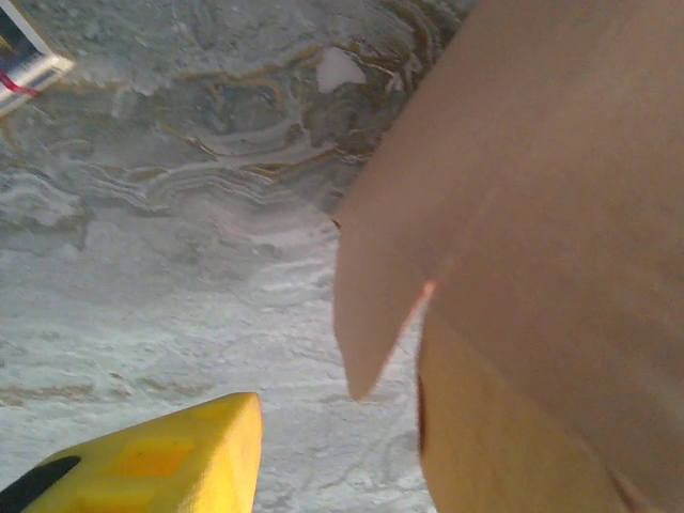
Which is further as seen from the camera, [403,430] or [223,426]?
[403,430]

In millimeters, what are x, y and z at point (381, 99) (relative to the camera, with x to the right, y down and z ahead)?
(16, -72, 193)

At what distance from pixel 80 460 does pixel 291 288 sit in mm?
146

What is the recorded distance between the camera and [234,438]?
0.07 metres

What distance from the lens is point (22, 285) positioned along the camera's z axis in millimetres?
176

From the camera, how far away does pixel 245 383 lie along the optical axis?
0.708 ft

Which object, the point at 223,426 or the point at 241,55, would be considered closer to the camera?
the point at 223,426

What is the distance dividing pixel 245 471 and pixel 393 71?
6.78 inches

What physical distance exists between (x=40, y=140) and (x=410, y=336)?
0.19 meters

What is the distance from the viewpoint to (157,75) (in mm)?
167

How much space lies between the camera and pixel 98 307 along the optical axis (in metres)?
0.19

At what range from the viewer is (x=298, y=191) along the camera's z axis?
0.640ft

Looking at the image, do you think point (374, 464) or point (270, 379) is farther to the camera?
point (374, 464)

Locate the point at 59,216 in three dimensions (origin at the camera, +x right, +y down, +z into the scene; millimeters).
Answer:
(-120, -17, 172)

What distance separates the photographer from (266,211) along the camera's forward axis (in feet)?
0.64

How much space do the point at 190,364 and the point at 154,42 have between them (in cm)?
14.4

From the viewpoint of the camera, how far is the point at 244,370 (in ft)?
0.70

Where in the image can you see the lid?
(534, 214)
